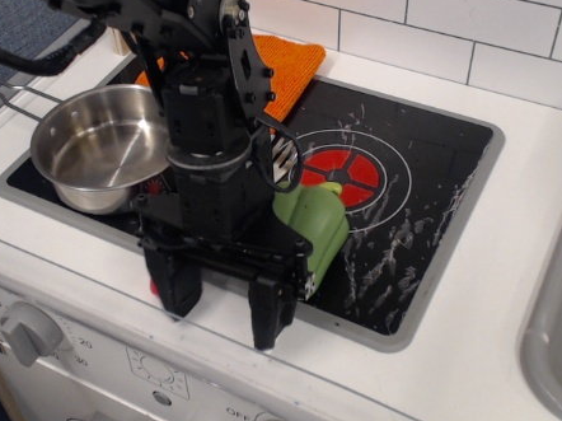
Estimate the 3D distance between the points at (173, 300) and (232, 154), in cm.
10.5
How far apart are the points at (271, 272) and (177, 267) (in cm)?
6.2
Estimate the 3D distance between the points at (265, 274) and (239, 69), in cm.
10.2
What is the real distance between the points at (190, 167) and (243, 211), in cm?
4.3
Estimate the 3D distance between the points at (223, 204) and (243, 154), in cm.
2.6
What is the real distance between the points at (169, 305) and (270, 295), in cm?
7.2
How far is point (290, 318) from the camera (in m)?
0.402
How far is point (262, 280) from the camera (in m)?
0.364
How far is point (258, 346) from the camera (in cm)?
39.1
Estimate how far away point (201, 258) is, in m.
0.390
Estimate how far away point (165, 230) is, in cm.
39.3
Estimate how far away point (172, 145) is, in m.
0.347
